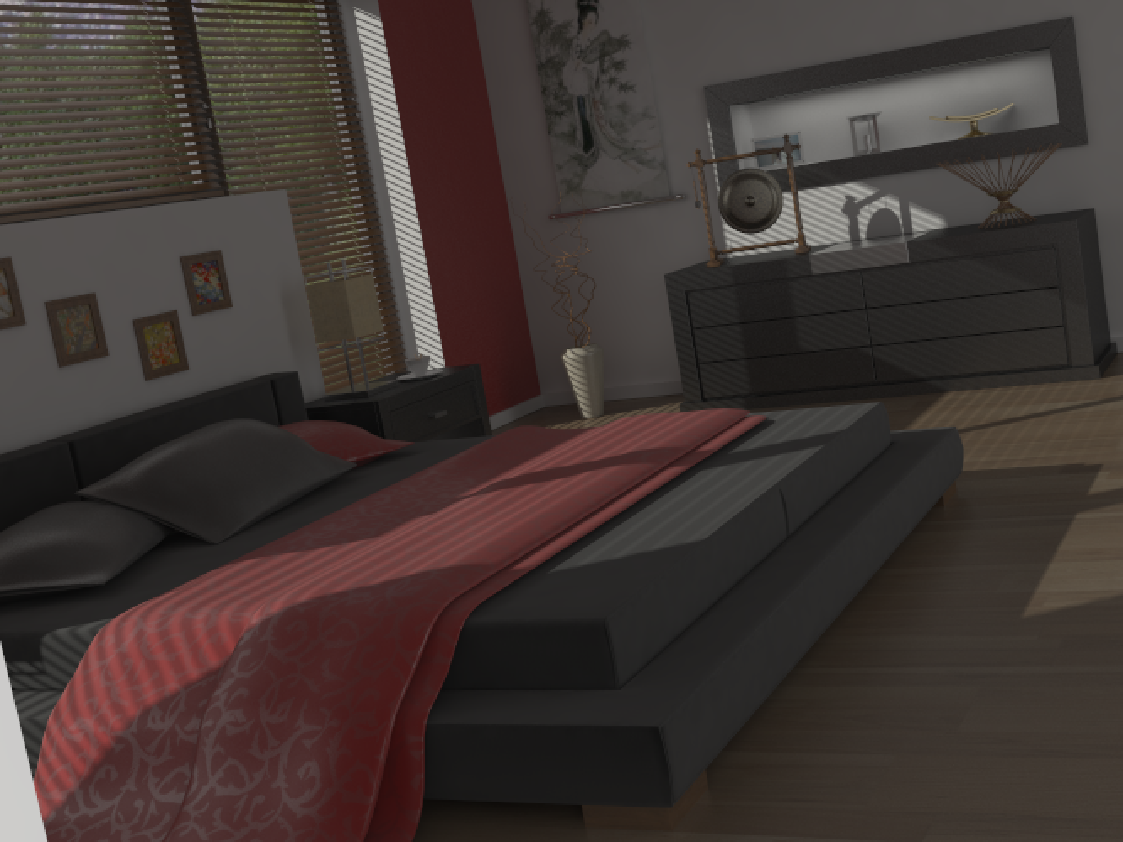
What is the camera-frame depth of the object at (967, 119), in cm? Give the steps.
Edge pixels: (930, 118), (1013, 103)
Real span across the line of sight: about 35.6 cm
Apparent span = sqrt((1013 - 930)^2 + (118 - 103)^2) = 84 px
Focal length: about 1500 px
Distance = focal length * real span / apparent span = 1500 * 35.6 / 84 = 635.7 cm
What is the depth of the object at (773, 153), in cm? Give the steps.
Edge pixels: (755, 150), (802, 150)
Real span across the line of sight: about 21.1 cm
Apparent span = 802 - 755 = 47 px
Distance = focal length * real span / apparent span = 1500 * 21.1 / 47 = 673.4 cm
